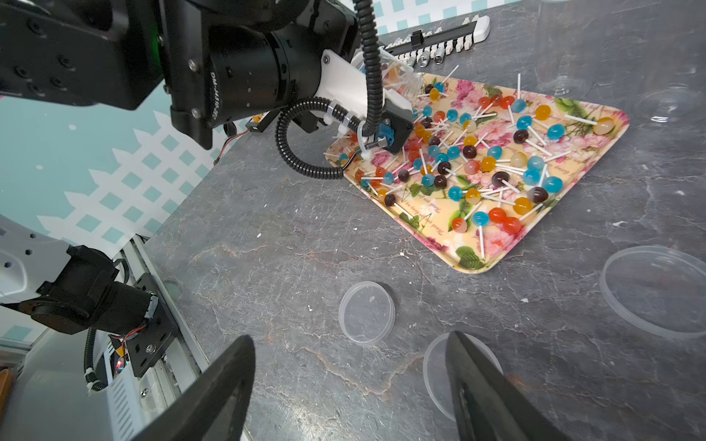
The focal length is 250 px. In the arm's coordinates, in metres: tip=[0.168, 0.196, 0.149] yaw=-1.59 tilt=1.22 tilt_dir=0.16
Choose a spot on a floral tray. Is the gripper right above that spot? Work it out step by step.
Floral tray: pixel (468, 256)
Spot straight below the gripper: (428, 400)
Gap right in the image ≈ 0.060 m
Gap up in the image ≈ 0.101 m
Image right, in the arm's axes = (cos(yaw), sin(yaw)) = (cos(-1.59), sin(-1.59)) = (-0.019, -1.000)
Image up, in the arm's axes = (-sin(yaw), cos(yaw)) = (1.000, -0.019)
Move = gap right * image right + gap up * image up = 0.060 * (-0.019, -1.000) + 0.101 * (1.000, -0.019) = (0.100, -0.062) m
Target = tip + move = (0.168, 0.196) + (0.100, -0.062) = (0.268, 0.134) m
Distance to move = sqrt(0.100^2 + (-0.062)^2) = 0.118 m
Lined up (within 0.02 m)? 0.118 >= 0.02, so no
